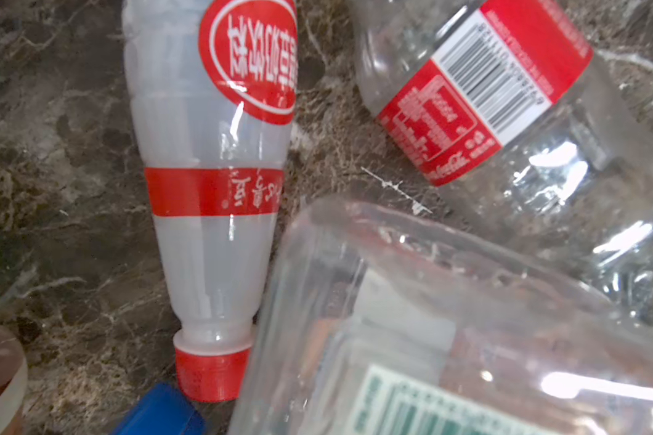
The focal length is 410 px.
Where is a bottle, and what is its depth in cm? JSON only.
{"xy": [210, 30], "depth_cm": 11.3}
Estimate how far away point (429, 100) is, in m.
0.120
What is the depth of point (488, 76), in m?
0.112
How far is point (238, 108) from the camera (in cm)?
11.9
